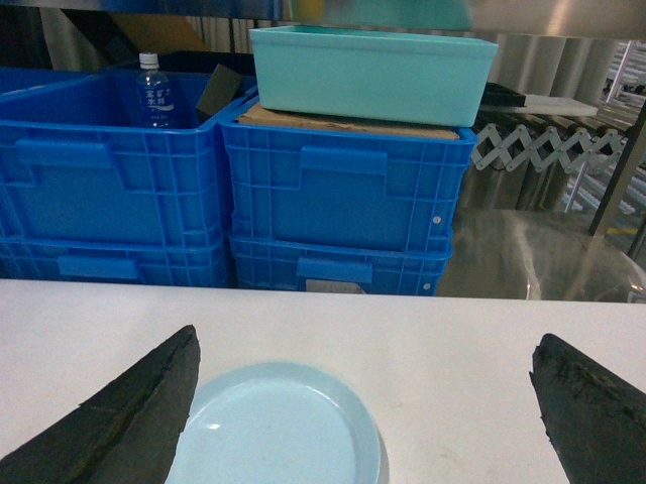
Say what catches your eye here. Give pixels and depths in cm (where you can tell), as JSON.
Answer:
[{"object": "white lattice structure", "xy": [535, 147]}, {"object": "brown cardboard sheet", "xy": [342, 122], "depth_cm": 55.3}, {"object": "teal rectangular plastic tub", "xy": [367, 72], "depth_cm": 51.4}]

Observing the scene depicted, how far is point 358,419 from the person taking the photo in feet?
1.19

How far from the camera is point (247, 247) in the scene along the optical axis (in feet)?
1.84

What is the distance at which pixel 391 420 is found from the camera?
0.38 metres

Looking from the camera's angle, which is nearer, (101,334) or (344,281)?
(101,334)

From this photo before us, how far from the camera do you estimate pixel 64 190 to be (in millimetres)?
488

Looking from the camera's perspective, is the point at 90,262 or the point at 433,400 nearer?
the point at 433,400

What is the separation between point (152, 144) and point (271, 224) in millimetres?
171

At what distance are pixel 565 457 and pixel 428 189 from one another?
44.2 centimetres

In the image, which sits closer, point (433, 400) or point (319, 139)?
point (433, 400)

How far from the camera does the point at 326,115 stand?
57.3 centimetres

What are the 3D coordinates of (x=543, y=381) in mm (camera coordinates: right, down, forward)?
(51, 31, 95)

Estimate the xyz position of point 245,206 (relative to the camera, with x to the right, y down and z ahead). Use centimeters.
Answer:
(-11.0, -6.0, 53.4)

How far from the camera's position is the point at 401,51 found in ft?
1.63

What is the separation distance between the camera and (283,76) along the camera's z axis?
1.753 feet

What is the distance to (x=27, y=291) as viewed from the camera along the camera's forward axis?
51.3 centimetres

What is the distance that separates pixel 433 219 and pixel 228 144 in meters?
0.28

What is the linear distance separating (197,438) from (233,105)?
0.45m
